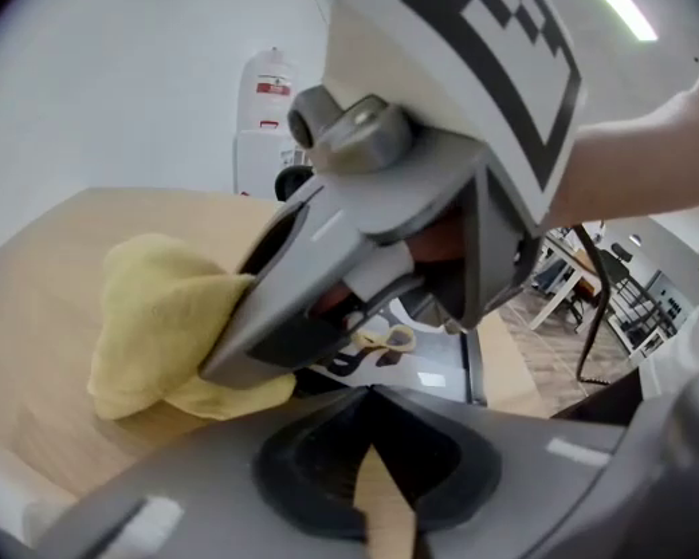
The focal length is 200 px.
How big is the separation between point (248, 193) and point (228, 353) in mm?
1366

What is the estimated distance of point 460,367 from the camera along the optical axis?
0.461 feet

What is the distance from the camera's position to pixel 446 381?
13.0cm

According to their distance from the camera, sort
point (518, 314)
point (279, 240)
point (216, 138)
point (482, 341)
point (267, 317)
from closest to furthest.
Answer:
point (267, 317)
point (279, 240)
point (482, 341)
point (216, 138)
point (518, 314)

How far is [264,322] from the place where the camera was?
2.63 inches

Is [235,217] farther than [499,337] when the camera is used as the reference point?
Yes

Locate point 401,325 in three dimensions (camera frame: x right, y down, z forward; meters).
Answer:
(0.044, 0.039, 0.166)

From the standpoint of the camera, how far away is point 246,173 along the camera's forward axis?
1.099m

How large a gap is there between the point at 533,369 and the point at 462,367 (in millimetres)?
1719

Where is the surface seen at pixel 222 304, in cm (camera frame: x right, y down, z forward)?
(-5.4, 1.0, 7.8)

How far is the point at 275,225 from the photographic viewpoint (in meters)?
0.113

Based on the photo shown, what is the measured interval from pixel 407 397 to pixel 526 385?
170mm

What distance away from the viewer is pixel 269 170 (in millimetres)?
1089

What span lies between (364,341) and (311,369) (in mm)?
45

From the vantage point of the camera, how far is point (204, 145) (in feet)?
2.560

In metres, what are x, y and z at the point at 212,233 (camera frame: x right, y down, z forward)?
(-0.176, -0.060, 0.233)

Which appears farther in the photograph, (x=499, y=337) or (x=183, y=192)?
(x=183, y=192)

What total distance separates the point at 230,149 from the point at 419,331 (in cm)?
136.9

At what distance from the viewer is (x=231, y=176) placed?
1.080m

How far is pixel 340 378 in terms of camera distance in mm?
120

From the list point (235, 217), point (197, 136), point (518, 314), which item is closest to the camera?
point (235, 217)
